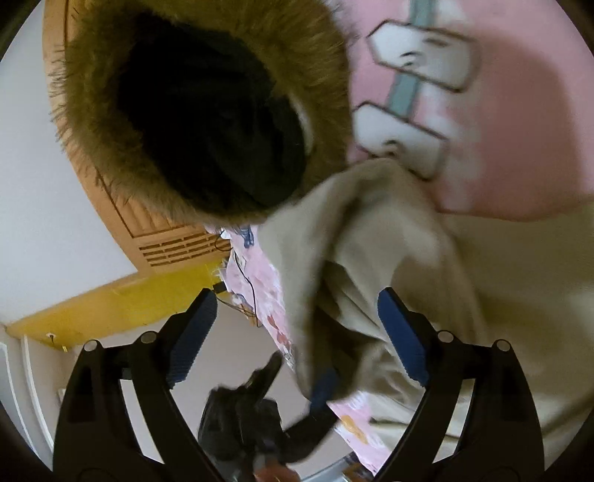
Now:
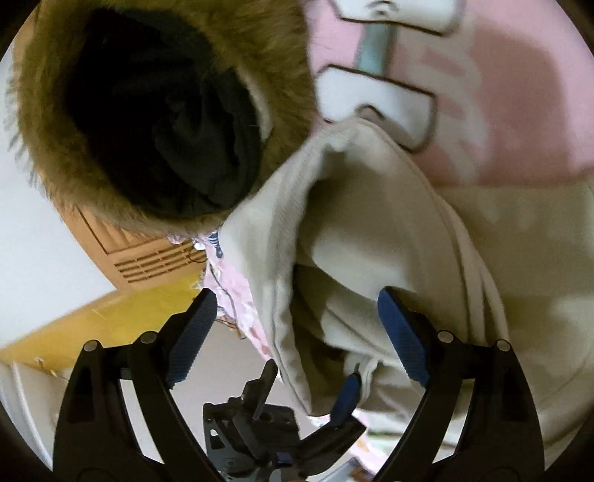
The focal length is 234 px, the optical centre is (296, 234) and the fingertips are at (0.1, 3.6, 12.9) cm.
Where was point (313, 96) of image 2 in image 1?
[350, 126]
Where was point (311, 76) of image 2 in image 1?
[349, 109]
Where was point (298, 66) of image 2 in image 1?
[340, 99]
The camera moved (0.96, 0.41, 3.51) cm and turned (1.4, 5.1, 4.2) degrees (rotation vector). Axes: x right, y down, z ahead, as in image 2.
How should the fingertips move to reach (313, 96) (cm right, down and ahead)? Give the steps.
Match in image 1: (350, 126)
Lens distortion: too large to triangulate
Estimated depth ≈ 12.3 cm
Right of the camera ≈ 1.1 cm
Down from the camera ≈ -8.3 cm
From the fingertips = (right, down, depth) - fingertips = (1.1, -8.3, 12.3) - (0.1, 3.6, 12.9) = (1.0, -11.9, -0.6) cm
Would the fingertips close on that exact spot? no
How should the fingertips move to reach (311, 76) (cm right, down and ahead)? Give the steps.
Match in image 1: (349, 109)
Lens distortion: too large to triangulate
Estimated depth ≈ 11.6 cm
Right of the camera ≈ 0.9 cm
Down from the camera ≈ -9.4 cm
From the fingertips = (right, down, depth) - fingertips = (0.9, -9.4, 11.6) - (0.1, 3.6, 12.9) = (0.8, -13.0, -1.3) cm
Would the fingertips close on that exact spot? no
